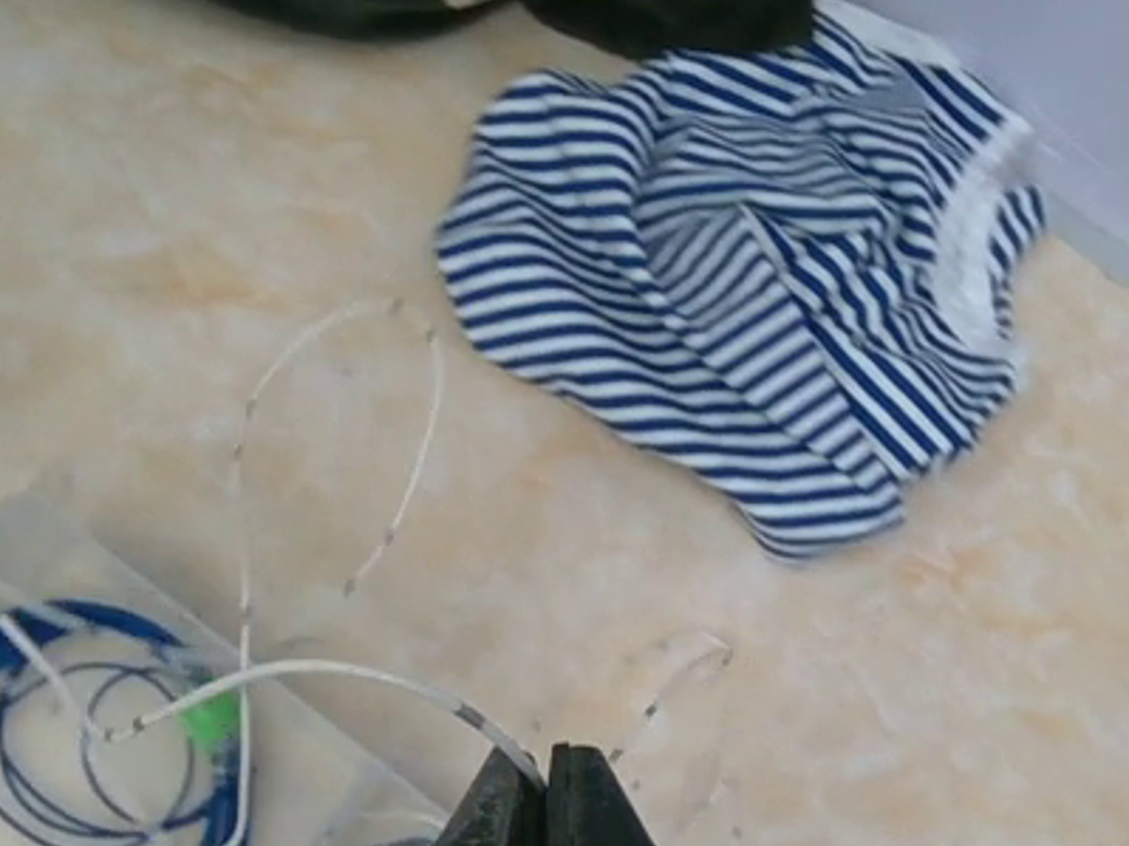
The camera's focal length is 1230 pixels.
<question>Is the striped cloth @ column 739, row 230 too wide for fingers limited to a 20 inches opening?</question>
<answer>no</answer>
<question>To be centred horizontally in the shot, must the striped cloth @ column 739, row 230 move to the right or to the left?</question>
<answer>left</answer>
